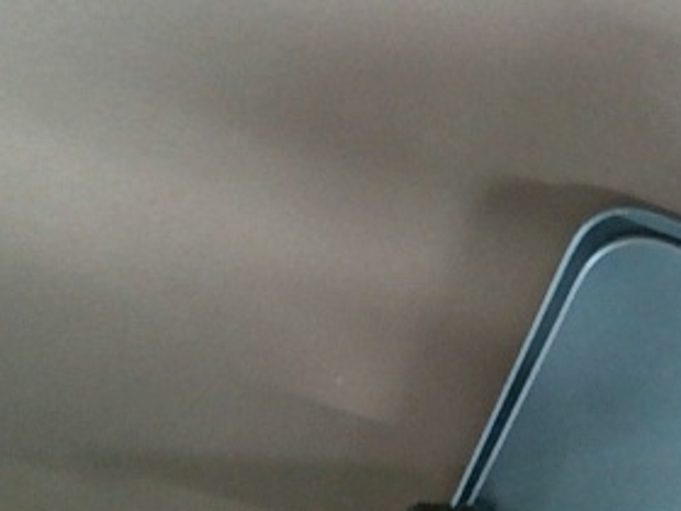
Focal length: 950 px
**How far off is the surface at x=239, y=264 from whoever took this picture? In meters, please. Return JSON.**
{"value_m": 0.161}

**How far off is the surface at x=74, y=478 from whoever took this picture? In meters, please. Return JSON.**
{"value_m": 0.180}

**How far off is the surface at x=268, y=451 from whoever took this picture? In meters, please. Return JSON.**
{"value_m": 0.173}

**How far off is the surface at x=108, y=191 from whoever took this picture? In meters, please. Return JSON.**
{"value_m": 0.159}

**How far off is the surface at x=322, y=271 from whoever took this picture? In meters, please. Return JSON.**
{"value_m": 0.159}

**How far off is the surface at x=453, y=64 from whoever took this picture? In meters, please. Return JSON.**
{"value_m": 0.144}

